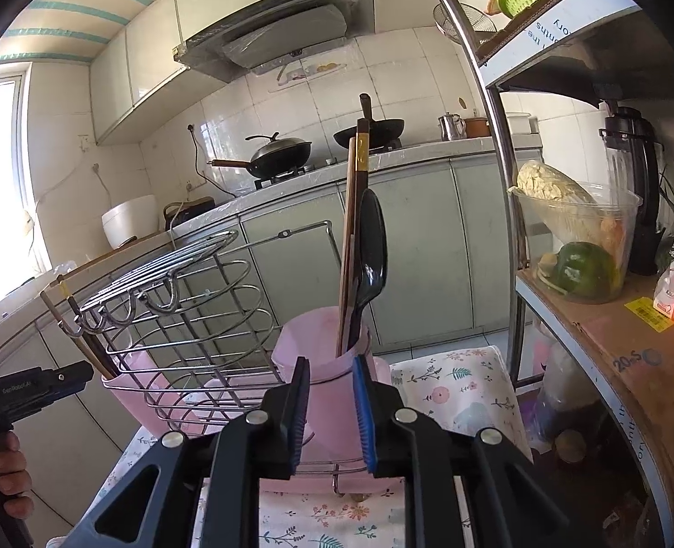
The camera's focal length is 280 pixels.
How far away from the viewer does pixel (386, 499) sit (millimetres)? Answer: 186mm
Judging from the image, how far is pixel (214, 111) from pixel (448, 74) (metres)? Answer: 1.354m
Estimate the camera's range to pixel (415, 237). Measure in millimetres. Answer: 940mm
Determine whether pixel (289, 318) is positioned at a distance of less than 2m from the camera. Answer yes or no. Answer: yes
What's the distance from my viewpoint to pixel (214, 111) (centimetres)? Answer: 137.4cm
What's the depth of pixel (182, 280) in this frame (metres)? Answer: 1.120m
